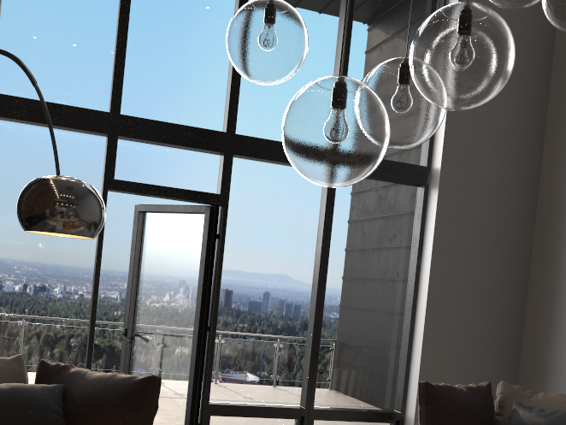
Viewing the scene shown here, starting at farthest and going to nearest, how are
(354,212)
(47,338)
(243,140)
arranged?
(354,212), (243,140), (47,338)

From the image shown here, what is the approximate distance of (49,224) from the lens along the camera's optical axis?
268 cm

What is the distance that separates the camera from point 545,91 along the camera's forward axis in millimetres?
6498

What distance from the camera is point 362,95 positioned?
62.8 inches

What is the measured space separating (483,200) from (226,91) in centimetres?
227

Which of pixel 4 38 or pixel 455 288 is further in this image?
pixel 455 288

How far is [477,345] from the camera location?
6139 millimetres

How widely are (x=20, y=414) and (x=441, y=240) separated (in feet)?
12.2

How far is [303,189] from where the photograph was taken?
237 inches

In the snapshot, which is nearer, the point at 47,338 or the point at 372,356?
the point at 47,338

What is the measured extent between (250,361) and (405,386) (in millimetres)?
1336

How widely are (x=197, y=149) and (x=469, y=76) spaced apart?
13.6 ft

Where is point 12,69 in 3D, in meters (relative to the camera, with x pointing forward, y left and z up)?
(5.39, 1.88, 0.98)

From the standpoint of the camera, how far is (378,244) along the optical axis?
620 cm

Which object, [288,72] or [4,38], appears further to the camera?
[4,38]

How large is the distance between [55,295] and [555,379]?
3.90 metres

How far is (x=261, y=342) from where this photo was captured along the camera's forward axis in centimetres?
582

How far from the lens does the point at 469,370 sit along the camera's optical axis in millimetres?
6100

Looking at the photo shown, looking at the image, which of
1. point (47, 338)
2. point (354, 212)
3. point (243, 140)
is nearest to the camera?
point (47, 338)

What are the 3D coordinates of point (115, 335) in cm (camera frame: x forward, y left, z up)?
(994, 225, -165)

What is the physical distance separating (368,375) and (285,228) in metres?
1.41

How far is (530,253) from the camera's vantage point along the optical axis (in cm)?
636

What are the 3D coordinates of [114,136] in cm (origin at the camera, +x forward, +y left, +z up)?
(548, 120, 53)
